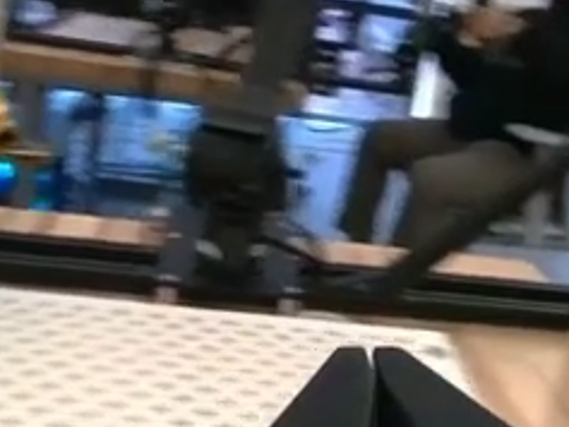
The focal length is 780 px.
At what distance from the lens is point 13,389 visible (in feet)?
0.952

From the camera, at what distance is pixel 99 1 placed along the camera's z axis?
1.354 feet

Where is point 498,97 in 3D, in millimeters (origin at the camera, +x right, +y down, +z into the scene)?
(617, -334, 2242)

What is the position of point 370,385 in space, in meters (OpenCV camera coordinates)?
(0.010, 0.020, 0.091)

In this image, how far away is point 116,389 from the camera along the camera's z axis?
0.986 ft

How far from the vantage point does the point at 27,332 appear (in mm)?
334

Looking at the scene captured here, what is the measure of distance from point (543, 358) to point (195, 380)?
0.528 m

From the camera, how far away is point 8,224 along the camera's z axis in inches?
31.15

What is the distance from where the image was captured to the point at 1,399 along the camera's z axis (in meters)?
0.284

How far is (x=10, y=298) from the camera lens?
36.0 cm

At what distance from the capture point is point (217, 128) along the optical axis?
2.303 ft

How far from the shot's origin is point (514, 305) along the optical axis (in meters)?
0.813

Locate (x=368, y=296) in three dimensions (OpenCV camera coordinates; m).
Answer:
(0.084, 0.083, 0.773)
